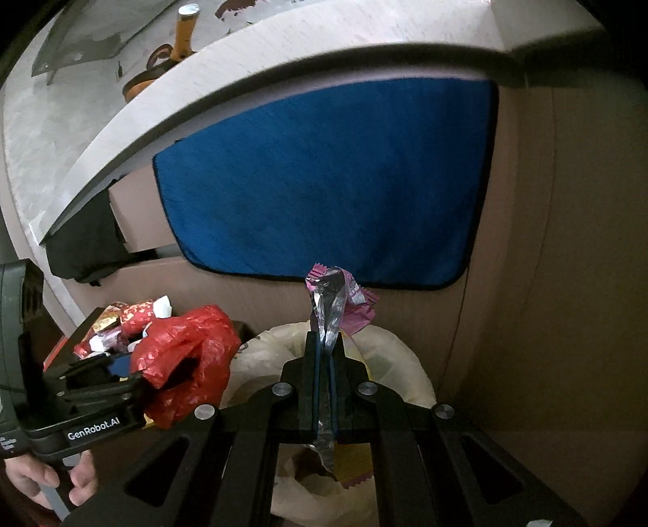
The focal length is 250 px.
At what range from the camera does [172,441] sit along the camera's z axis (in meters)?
0.049

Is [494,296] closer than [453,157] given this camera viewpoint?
No

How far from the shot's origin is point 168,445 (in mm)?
47

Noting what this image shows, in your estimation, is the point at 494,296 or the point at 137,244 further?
the point at 137,244

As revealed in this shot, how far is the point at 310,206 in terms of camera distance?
0.234 meters

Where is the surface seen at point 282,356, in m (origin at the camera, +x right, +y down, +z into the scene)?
(-0.045, 0.093, 0.271)

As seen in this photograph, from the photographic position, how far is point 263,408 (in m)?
0.069

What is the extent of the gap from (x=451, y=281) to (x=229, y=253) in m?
0.258

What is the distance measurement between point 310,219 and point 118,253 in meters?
0.379

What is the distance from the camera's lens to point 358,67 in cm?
15.7

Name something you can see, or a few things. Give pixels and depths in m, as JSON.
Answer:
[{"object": "foil wrapper", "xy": [332, 300], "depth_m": 0.120}]

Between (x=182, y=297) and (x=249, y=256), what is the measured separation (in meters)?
0.193

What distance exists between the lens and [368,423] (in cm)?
6.7

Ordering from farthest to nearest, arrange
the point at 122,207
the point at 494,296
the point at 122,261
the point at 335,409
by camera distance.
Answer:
the point at 122,261, the point at 122,207, the point at 494,296, the point at 335,409

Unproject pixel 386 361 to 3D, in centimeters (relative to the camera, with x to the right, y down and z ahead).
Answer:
(6.6, 8.9, 24.0)

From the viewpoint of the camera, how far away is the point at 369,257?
0.826 feet

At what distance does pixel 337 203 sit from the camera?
226mm

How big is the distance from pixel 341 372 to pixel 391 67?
0.748 ft
